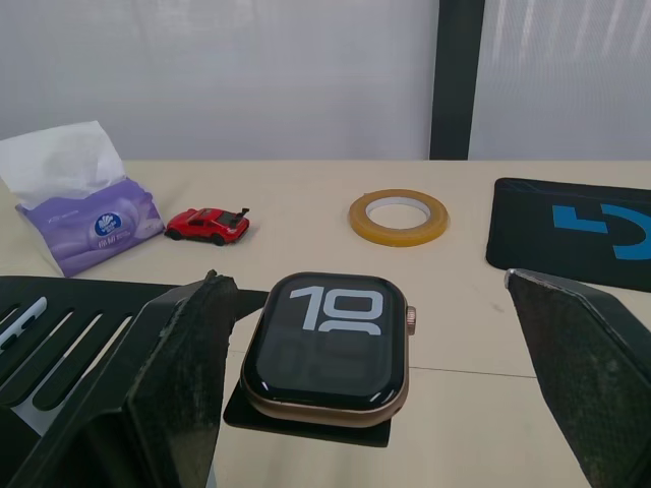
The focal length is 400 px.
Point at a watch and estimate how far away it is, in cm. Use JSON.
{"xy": [327, 361], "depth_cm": 9.2}
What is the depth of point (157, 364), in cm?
6.1
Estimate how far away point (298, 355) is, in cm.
9.3
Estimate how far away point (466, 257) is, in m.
0.41
